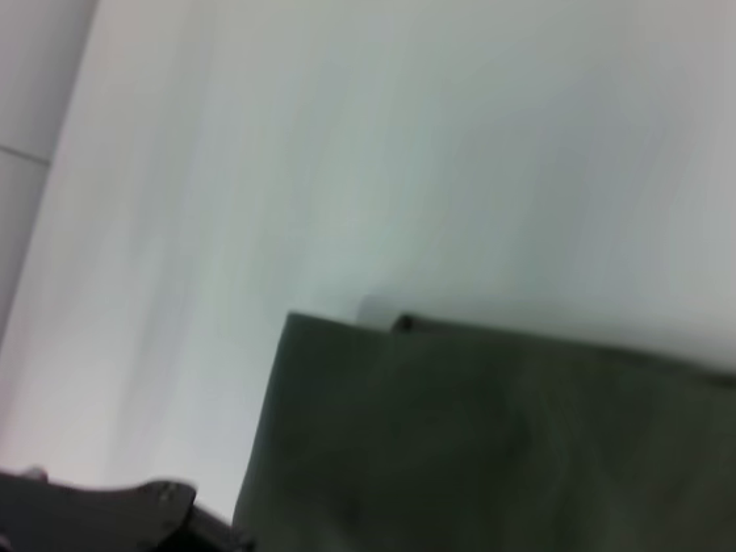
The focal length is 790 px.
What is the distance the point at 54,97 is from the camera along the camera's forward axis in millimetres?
818

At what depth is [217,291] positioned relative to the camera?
0.51 meters

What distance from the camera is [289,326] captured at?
403 mm

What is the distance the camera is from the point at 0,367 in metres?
0.73

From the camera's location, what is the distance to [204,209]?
0.55m

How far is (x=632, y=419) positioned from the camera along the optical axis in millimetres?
264

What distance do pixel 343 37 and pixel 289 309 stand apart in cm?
16.7

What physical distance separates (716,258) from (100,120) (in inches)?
22.24

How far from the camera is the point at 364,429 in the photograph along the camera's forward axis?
349mm

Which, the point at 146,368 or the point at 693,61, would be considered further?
the point at 146,368

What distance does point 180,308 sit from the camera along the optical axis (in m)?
0.54

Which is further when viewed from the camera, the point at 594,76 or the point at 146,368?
the point at 146,368

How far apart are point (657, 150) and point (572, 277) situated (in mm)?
60

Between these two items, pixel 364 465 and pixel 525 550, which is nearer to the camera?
pixel 525 550

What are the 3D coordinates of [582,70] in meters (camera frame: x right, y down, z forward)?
(0.093, -0.090, 0.348)

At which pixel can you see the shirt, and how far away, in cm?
[527,458], 29.1 cm

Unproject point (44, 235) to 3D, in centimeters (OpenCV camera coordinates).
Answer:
(-29.4, -3.6, 73.2)

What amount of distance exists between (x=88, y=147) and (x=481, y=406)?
1.701ft
